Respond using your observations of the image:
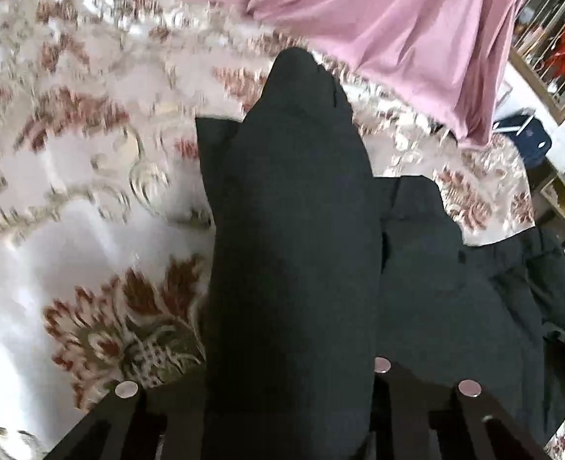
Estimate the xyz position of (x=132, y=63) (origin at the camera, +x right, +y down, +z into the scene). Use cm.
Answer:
(-23.5, -25.6, 37.3)

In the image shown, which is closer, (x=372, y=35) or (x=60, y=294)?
(x=60, y=294)

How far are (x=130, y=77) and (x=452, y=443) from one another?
44.9 centimetres

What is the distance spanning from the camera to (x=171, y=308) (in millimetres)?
175

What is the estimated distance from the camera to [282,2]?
81.9cm

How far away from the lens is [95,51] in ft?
1.436

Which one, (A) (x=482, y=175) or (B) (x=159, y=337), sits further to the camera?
(A) (x=482, y=175)

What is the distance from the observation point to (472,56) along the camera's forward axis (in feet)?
2.912

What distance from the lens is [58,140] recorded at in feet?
0.723

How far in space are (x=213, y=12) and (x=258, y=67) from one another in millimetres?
412

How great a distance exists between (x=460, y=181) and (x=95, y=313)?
2.085 feet

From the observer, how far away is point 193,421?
6.2 centimetres

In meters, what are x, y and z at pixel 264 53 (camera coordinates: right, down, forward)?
(-0.048, -0.438, 0.660)

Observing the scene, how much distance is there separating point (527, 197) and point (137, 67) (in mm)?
1310

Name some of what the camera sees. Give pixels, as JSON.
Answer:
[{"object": "large black garment", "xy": [296, 262]}]

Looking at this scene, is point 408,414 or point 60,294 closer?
point 408,414

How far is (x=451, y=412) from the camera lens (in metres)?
0.062

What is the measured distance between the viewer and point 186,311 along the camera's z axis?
179mm
